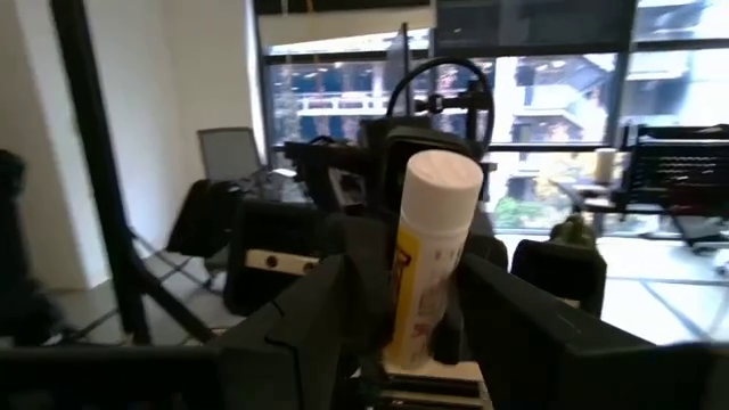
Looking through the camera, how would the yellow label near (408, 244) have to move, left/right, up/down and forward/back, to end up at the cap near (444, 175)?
right by 0.008 m; up by 0.017 m; back by 0.008 m

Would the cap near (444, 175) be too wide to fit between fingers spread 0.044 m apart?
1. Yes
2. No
2. No

